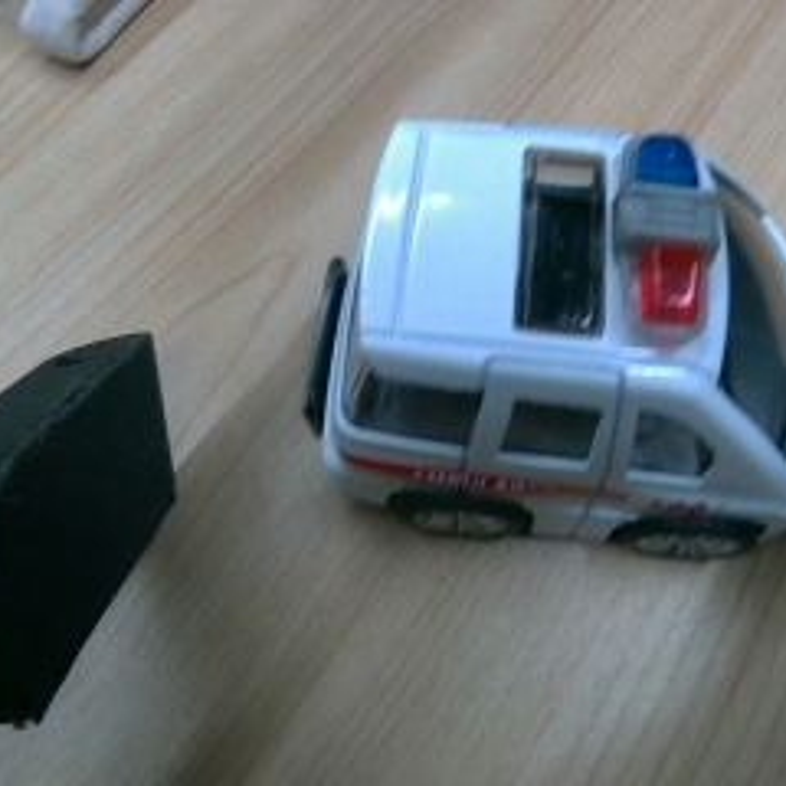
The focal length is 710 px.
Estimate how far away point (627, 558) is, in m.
0.096
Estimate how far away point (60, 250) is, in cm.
11.3
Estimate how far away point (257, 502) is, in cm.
9.8
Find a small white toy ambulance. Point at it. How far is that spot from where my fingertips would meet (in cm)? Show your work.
Where the fingertips would meet: pixel (477, 361), depth ~ 10.8 cm
Small white toy ambulance: pixel (568, 388), depth ~ 7.6 cm
Forward = object depth - fingertip depth = 7.6 - 10.8 = -3.2 cm
Right of the fingertips ~ 0.8 cm
Down from the fingertips ~ 0.4 cm
Straight-line distance = sqrt(forward**2 + right**2 + down**2) = sqrt((-3.2)**2 + 0.8**2 + 0.4**2) = 3.3 cm
